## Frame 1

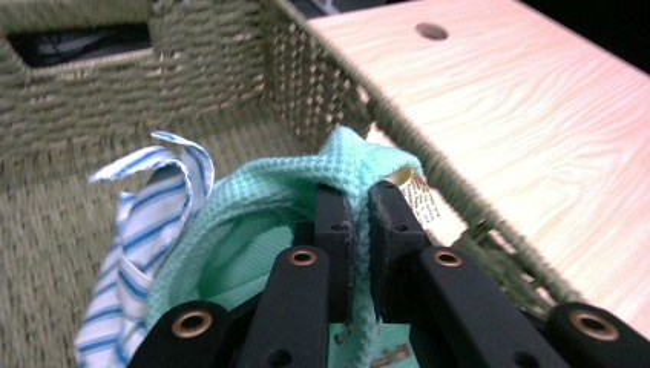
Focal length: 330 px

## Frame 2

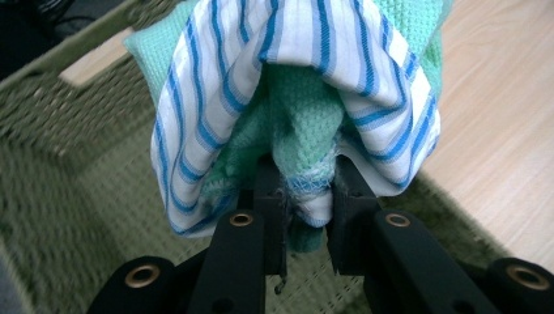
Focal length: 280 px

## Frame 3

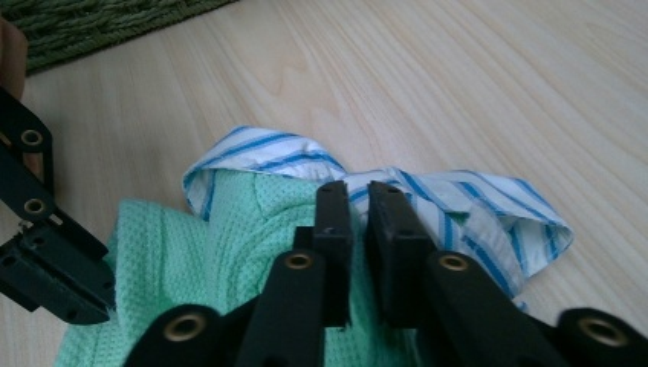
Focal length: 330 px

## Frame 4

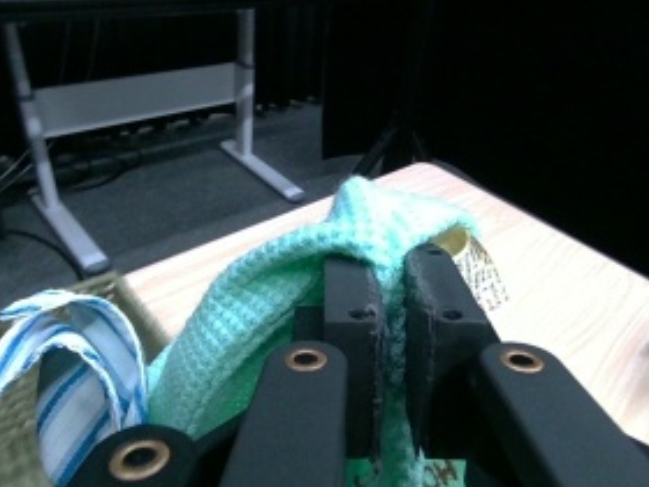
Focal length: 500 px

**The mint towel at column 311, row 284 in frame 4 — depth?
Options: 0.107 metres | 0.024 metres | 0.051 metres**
0.107 metres

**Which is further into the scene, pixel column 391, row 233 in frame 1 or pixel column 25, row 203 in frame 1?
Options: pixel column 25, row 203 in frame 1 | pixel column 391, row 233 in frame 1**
pixel column 25, row 203 in frame 1

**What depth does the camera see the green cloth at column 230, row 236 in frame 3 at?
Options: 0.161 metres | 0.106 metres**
0.106 metres

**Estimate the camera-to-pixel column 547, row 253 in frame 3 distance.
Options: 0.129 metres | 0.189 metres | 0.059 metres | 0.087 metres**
0.129 metres

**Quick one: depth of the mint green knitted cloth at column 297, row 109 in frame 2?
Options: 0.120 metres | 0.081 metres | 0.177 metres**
0.081 metres

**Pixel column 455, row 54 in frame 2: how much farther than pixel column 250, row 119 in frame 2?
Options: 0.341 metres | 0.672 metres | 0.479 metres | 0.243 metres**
0.243 metres

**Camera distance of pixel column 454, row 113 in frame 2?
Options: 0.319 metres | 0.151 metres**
0.319 metres

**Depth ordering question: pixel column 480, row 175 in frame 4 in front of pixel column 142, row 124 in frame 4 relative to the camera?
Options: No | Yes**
Yes

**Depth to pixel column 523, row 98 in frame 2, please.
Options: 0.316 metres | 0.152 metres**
0.316 metres

